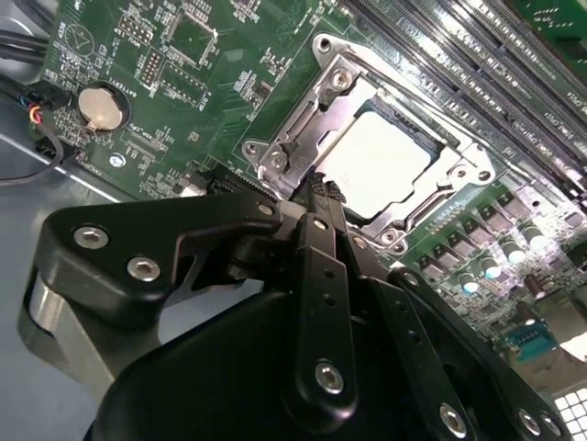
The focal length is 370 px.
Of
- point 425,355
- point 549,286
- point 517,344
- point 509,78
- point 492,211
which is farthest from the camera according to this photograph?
point 517,344

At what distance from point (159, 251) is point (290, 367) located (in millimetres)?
36

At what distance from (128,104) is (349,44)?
0.10 m

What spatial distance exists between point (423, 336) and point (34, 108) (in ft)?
0.56

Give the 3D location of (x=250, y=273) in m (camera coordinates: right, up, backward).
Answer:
(-0.012, -0.016, -0.109)

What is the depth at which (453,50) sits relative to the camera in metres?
0.14

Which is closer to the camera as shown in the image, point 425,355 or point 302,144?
point 425,355

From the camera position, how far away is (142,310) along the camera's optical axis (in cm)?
6.7

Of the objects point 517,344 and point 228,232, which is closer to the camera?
point 228,232

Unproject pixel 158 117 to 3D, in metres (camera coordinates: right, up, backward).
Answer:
(-0.062, 0.047, -0.168)

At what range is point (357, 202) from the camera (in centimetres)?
17.4

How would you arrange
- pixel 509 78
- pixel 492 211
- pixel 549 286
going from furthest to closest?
pixel 549 286 → pixel 492 211 → pixel 509 78

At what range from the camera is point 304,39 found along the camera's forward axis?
14.3 centimetres

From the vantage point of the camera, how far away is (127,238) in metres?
0.07

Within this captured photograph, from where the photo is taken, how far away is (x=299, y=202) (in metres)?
0.15

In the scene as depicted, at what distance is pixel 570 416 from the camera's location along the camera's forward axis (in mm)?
191

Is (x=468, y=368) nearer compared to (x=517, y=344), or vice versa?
(x=468, y=368)

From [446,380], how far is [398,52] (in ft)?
0.39

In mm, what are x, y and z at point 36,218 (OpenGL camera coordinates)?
(-114, 0, -161)

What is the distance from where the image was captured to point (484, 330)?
22.7 centimetres

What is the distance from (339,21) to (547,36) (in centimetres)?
7.3

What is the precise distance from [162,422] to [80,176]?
0.553 ft

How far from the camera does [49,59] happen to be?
6.19 inches
